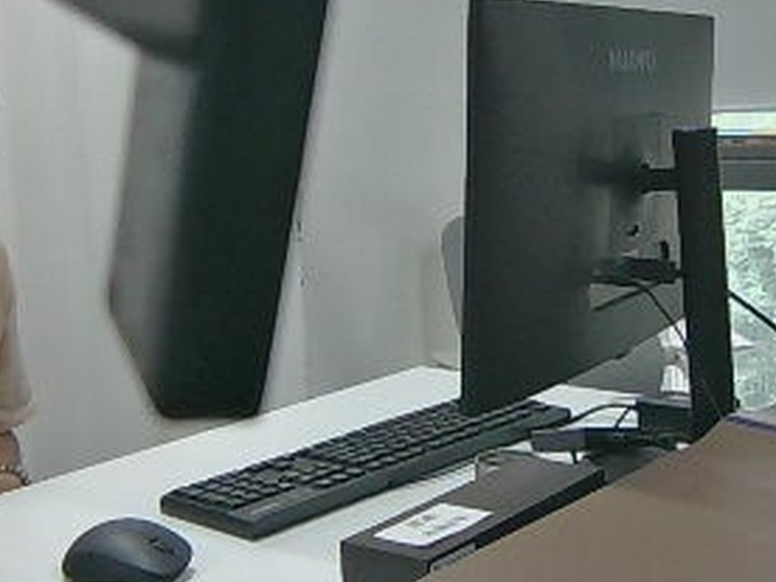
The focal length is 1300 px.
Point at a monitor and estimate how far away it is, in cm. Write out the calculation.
Pixel: (594, 195)
Edges: (597, 7), (597, 364)
Apparent span = 364 - 7 = 357 px
Real span ≈ 31.1 cm
Depth = focal length × real span / apparent span = 1300 × 31.1 / 357 = 113.2 cm
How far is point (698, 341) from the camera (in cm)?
115.1
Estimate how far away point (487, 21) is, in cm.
95.5
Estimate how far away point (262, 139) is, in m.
0.097
